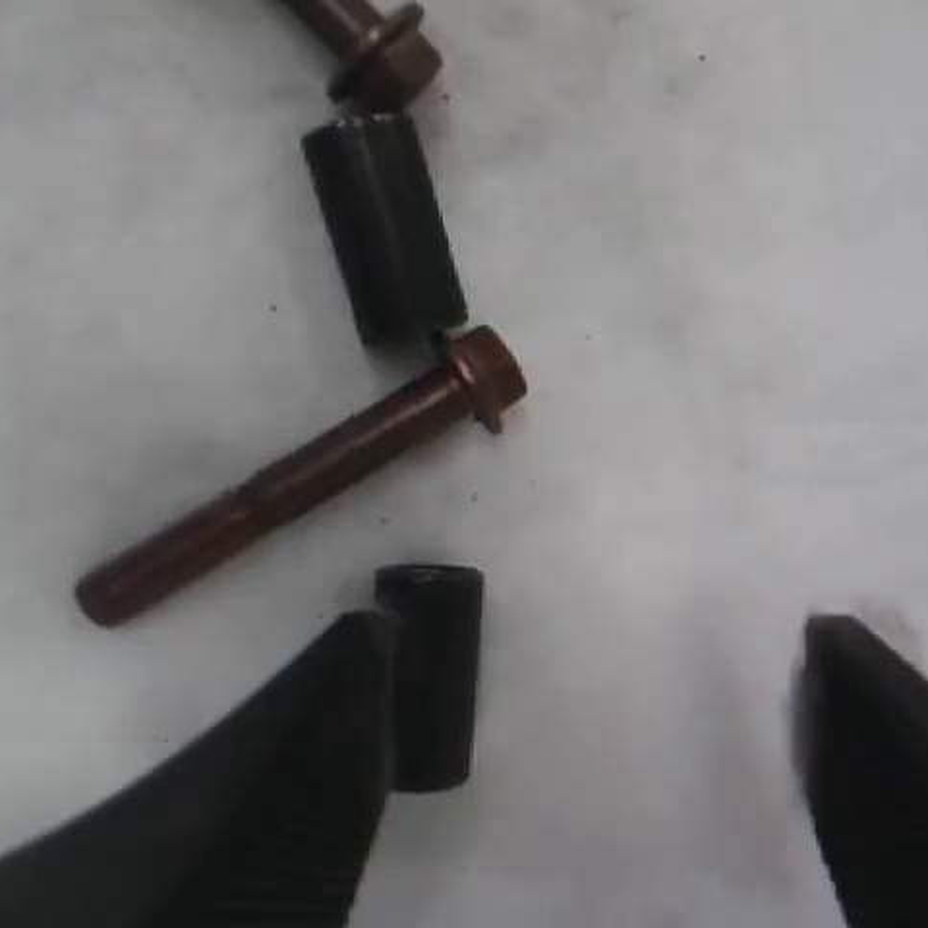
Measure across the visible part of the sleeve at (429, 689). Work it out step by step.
True size ≈ 3.6 cm
Edge pixels: (429, 565), (429, 791)
Size in pixels = 791 − 565 = 226 px
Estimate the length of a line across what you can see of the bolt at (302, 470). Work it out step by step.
True size ≈ 7.3 cm
Edge pixels: (78, 585), (515, 362)
Size in pixels = √((515 − 78)² + (585 − 362)²) = 491 px
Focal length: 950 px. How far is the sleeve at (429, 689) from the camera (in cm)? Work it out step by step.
Depth = focal length × true size / size in pixels = 950 × 3.6 / 226 = 15.1 cm
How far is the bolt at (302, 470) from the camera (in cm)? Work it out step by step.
Depth = focal length × true size / size in pixels = 950 × 7.3 / 491 = 14.1 cm
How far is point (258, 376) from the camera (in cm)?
15.1
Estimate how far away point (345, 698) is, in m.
0.098
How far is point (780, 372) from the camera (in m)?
0.187
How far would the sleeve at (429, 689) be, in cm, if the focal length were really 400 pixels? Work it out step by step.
Depth = focal length × true size / size in pixels = 400 × 3.6 / 226 = 6.4 cm
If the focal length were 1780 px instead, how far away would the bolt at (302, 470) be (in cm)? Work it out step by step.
Depth = focal length × true size / size in pixels = 1780 × 7.3 / 491 = 26.5 cm
